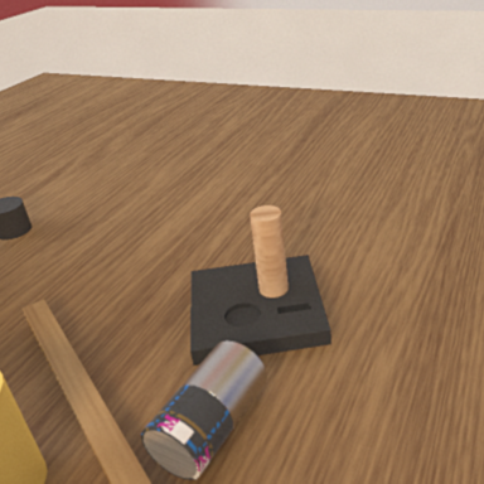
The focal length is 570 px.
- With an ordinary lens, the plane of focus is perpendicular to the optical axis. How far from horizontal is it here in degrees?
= 58
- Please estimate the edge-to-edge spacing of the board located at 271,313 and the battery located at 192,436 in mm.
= 13
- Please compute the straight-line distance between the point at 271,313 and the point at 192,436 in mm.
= 107
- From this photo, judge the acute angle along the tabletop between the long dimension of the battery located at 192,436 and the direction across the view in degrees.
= 58
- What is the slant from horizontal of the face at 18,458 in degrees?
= 90
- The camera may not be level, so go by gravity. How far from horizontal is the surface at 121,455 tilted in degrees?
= 0
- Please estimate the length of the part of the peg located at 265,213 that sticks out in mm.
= 56
